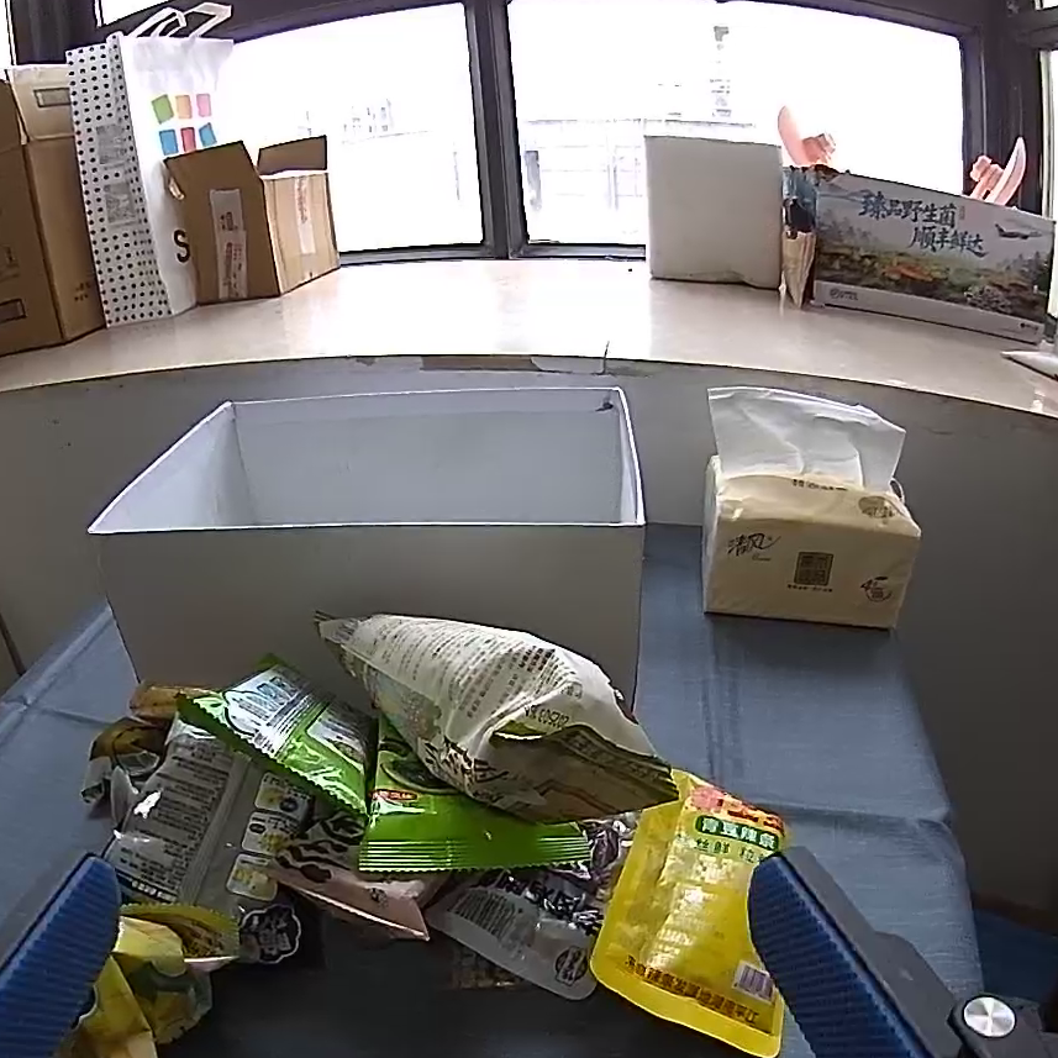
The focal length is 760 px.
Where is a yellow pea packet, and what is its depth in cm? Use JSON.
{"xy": [677, 952], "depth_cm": 25.9}
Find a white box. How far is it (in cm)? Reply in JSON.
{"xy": [279, 484], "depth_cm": 57.0}
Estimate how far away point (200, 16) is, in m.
0.74
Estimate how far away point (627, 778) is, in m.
0.23
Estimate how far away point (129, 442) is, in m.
0.68
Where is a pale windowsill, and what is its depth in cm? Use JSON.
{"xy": [437, 311], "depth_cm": 69.9}
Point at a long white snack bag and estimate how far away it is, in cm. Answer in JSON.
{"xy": [512, 719], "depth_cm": 23.4}
